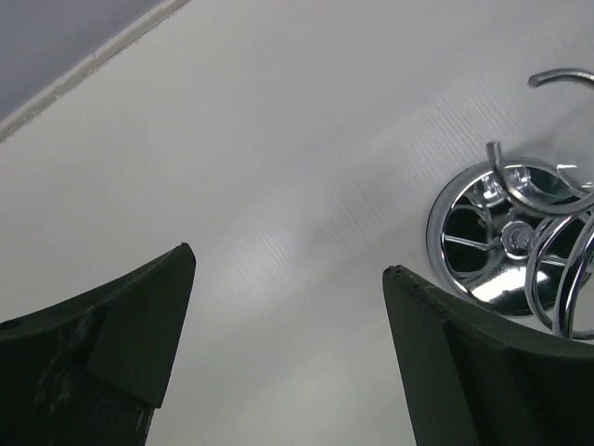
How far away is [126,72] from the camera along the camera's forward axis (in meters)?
0.37

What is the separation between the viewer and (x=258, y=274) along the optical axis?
36.4cm

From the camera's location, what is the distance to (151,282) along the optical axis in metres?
0.12

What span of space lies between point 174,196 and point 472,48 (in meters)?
0.32

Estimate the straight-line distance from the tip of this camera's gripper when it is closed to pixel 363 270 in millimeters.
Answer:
216

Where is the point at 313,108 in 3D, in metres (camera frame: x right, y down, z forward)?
(0.013, -0.115, 0.352)

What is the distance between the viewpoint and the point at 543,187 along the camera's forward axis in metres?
0.31

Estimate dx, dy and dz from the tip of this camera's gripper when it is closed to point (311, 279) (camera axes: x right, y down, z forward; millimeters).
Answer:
(18, 32, 209)

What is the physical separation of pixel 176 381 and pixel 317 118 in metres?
0.31

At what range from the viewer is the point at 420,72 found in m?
0.34

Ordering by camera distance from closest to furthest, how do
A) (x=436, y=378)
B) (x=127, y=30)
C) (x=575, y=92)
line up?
1. (x=436, y=378)
2. (x=575, y=92)
3. (x=127, y=30)

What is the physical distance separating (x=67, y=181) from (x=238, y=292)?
0.718ft

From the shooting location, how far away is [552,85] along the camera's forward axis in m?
0.33

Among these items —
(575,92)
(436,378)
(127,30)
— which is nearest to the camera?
(436,378)

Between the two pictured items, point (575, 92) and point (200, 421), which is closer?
point (575, 92)

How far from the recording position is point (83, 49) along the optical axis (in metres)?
0.37

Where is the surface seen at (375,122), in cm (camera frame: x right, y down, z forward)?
(7.2, -10.0, 34.5)

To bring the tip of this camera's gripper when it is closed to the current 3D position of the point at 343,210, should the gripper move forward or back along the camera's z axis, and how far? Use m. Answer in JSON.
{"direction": "forward", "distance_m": 0.203}

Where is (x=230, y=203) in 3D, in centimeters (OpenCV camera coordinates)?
(-6.9, -2.4, 36.5)

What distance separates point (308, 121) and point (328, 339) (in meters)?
0.21

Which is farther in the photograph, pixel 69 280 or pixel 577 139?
pixel 69 280

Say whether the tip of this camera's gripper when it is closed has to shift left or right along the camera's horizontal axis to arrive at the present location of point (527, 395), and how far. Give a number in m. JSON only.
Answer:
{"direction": "right", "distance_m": 0.042}

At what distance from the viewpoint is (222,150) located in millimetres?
364

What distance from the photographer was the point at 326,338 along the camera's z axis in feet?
1.18

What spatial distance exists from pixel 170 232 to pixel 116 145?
0.11 m

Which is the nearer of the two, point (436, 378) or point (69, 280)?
point (436, 378)

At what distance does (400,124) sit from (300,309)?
0.20 m
